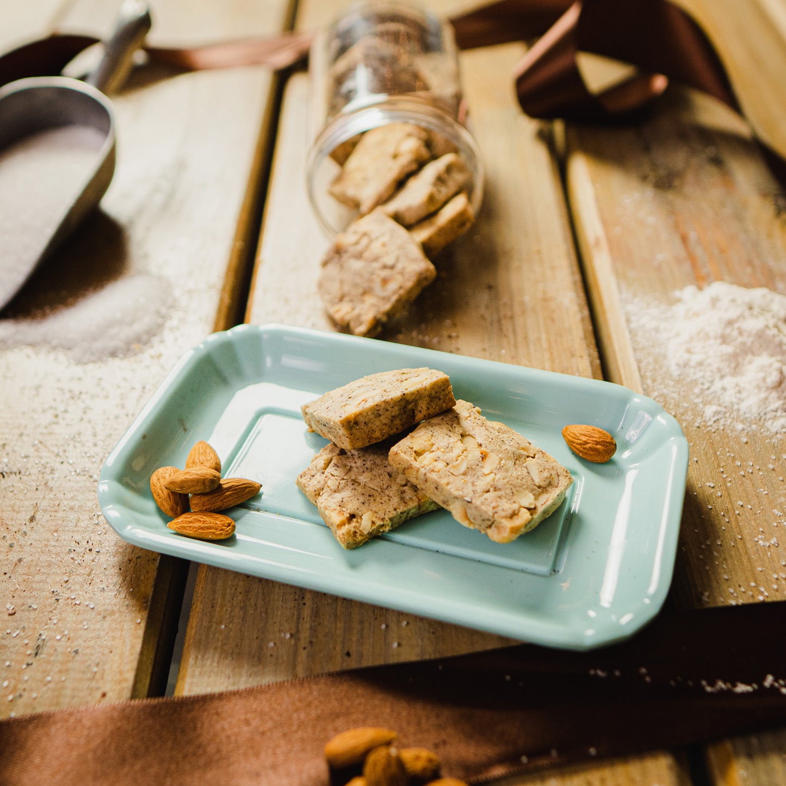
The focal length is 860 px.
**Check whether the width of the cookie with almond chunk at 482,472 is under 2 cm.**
no

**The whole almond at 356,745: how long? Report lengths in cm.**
about 2.3 cm

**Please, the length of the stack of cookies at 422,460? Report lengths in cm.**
about 9.3 cm

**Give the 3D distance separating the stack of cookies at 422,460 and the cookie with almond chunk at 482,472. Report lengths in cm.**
about 2.1 cm

